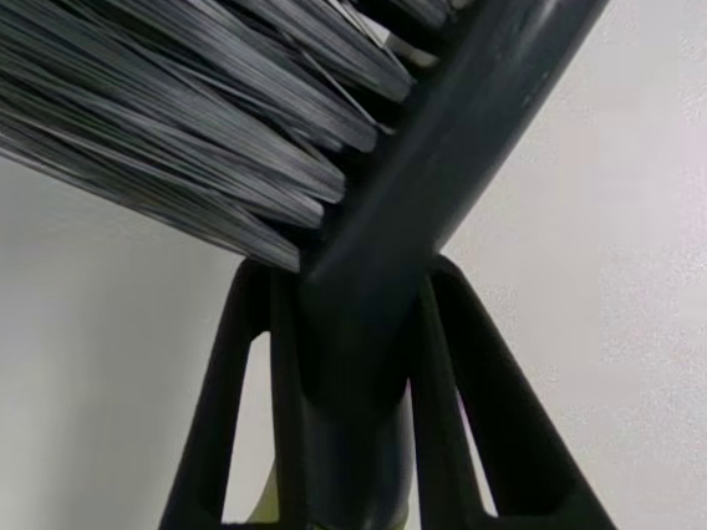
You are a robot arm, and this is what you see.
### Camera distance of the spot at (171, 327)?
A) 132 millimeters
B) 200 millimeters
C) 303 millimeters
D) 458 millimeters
B

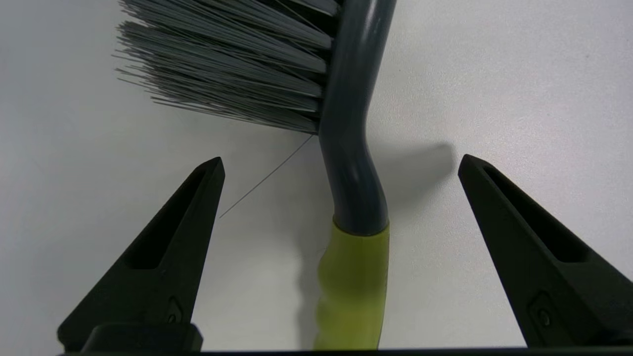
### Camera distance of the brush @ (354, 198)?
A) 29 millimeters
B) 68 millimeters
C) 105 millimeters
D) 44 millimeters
C

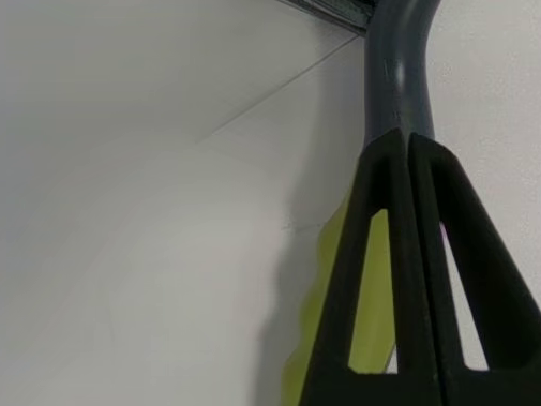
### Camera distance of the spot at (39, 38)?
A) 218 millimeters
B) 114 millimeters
A

